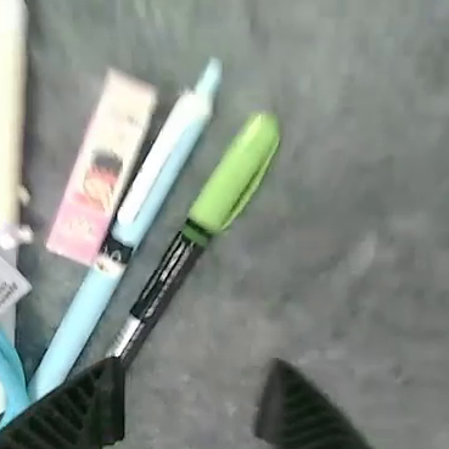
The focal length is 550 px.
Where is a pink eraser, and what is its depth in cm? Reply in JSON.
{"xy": [119, 122], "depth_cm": 16.9}
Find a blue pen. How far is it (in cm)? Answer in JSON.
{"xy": [192, 110], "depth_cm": 17.5}
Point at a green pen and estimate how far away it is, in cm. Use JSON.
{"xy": [233, 183], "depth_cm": 18.0}
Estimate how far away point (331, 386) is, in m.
0.207
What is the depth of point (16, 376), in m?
0.189
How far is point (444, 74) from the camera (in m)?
0.185
